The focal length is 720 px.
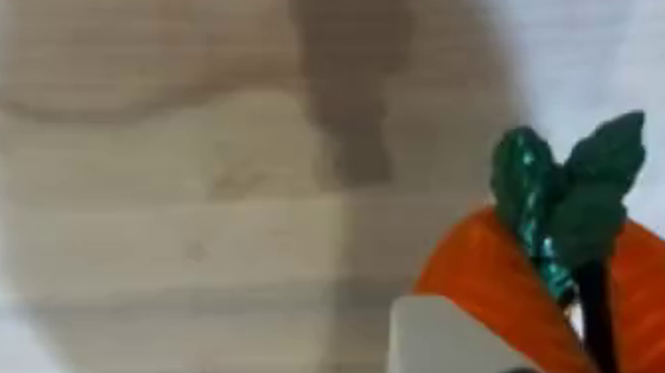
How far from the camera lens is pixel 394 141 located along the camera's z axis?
0.27 m

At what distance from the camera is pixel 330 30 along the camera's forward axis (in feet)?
0.78

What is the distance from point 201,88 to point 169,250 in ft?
0.25

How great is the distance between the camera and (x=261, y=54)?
24.1 cm

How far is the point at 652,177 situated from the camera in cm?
28.1

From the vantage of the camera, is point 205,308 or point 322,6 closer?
point 322,6

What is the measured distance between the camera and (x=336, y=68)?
0.24m

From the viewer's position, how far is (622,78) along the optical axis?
25.3 centimetres

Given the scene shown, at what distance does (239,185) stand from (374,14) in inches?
3.24

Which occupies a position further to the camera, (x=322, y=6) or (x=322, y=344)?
(x=322, y=344)

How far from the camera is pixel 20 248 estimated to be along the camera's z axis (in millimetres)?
285

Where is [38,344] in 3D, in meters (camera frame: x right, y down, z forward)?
(-0.127, 0.069, 0.317)

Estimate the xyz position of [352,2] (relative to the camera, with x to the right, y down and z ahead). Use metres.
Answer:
(0.007, -0.057, 0.231)

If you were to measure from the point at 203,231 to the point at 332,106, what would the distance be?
0.07 metres

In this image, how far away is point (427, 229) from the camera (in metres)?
0.29

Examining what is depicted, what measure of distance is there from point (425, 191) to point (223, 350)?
0.12m
